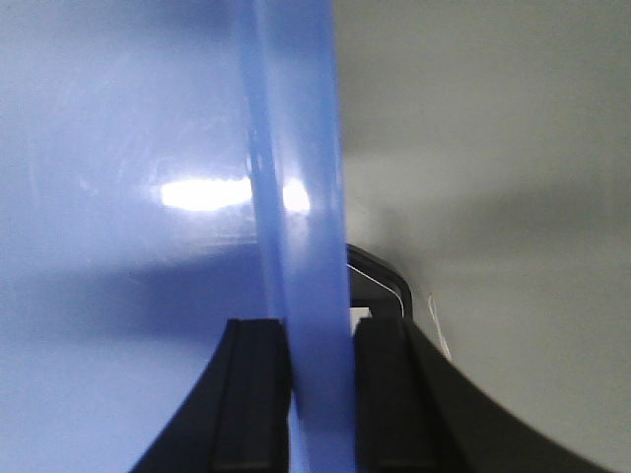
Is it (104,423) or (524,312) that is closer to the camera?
(104,423)

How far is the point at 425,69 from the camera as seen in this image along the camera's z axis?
2.940 ft

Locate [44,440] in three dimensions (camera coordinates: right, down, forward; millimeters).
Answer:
(-91, 75, 167)

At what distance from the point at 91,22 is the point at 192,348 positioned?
99 mm

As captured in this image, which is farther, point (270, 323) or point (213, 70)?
point (213, 70)

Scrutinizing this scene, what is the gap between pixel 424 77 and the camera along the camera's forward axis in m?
0.895

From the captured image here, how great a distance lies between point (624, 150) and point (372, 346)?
1.112 m

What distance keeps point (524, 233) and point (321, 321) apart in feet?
3.011

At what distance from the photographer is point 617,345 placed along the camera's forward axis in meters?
1.012

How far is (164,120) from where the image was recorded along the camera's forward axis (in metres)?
0.135

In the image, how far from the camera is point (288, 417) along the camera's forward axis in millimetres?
96

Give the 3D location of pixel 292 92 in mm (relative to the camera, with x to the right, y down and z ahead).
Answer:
(-4, -25, 94)

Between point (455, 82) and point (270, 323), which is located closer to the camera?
point (270, 323)

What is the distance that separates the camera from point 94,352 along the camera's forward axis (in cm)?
15.3

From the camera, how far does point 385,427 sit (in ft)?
0.257

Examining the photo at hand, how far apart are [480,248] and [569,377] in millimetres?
308

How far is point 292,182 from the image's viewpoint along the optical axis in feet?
0.321

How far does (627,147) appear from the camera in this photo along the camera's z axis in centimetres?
100.2

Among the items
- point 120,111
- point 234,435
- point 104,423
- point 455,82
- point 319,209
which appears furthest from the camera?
point 455,82

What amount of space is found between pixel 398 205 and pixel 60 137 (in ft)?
3.045

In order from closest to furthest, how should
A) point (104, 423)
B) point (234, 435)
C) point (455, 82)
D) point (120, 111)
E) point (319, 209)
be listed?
point (234, 435) < point (319, 209) < point (120, 111) < point (104, 423) < point (455, 82)

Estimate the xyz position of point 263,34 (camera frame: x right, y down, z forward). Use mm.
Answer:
(-10, -35, 93)

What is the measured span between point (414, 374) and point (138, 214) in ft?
0.299
